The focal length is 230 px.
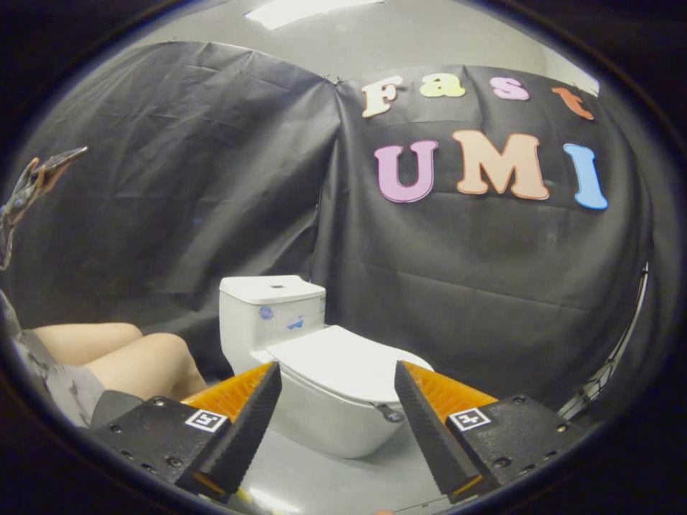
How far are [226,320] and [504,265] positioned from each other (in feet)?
2.928

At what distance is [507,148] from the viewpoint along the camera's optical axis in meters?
0.569

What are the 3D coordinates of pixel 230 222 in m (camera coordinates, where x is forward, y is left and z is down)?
(0.768, 0.414, -0.151)

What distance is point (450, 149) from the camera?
70.7 centimetres

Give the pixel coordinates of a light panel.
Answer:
[303,11]

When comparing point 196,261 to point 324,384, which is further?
point 196,261

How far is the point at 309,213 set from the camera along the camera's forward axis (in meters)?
1.012

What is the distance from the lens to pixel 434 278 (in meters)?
0.743

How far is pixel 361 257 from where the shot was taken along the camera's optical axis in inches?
35.82

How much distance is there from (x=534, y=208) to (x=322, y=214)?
85.2cm

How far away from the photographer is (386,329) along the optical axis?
807 millimetres

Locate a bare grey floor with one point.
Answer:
[339,478]

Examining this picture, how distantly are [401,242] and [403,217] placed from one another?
0.113 meters

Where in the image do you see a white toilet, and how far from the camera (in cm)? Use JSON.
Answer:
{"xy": [318, 372], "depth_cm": 48.8}

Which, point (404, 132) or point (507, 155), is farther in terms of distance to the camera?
point (404, 132)

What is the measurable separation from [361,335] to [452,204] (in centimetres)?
66.0

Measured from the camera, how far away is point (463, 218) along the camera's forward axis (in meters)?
0.703

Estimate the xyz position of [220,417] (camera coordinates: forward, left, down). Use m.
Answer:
(0.065, 0.055, 0.081)

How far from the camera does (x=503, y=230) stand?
61.8 centimetres

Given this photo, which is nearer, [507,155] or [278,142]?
[507,155]
